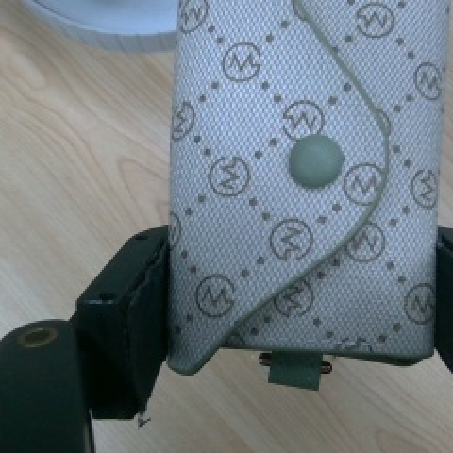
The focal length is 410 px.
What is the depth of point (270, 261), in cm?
7.3
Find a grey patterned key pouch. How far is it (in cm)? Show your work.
Pixel: (306, 102)
Opposite edges: (173, 184), (437, 189)
Apparent size = √((437 − 173)² + (189 − 184)²) = 264 px
Real size ≈ 5.0 cm
Distance from the camera = focal length × real size / apparent size = 410 × 5.0 / 264 = 7.8 cm
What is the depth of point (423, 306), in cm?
7.7
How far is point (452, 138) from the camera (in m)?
0.204
